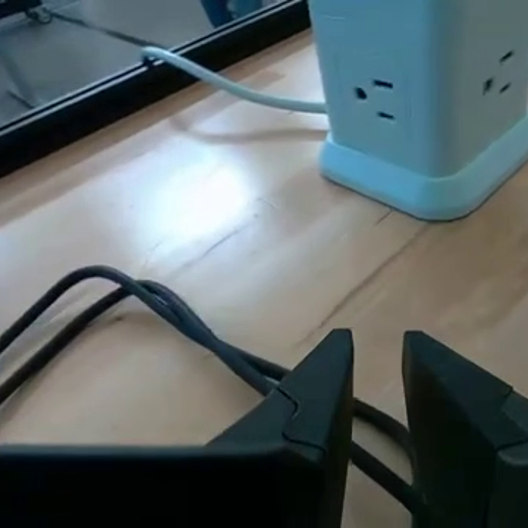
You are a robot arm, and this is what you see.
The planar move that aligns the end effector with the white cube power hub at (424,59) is 2 cm right and 7 cm up.
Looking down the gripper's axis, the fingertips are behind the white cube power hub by 7 cm.
